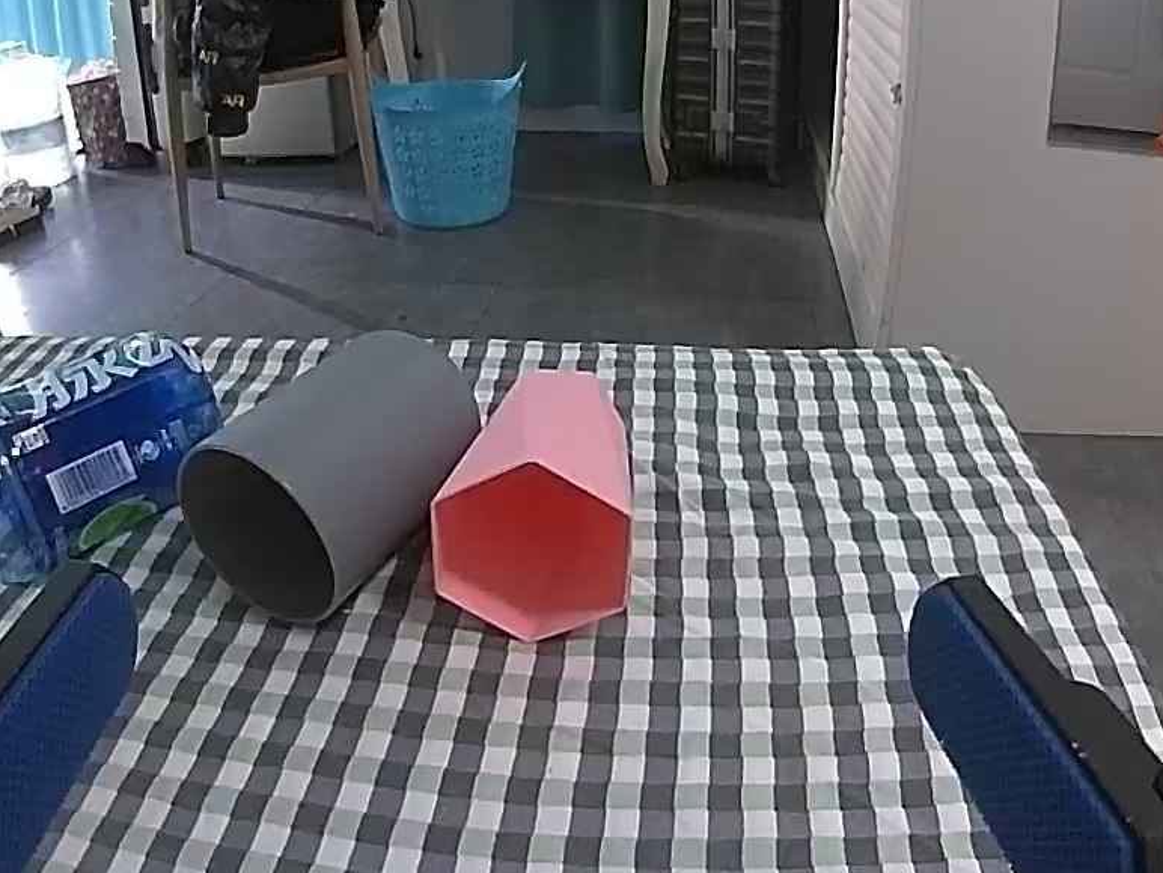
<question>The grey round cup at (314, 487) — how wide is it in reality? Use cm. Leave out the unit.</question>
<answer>6.9</answer>
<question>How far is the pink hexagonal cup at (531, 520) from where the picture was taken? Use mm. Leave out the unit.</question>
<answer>284</answer>
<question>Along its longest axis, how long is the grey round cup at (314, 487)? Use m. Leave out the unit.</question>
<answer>0.118</answer>
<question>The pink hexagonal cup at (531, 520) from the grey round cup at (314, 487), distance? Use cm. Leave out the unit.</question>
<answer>7.1</answer>
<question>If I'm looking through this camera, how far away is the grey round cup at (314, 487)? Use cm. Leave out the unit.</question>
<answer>29.2</answer>
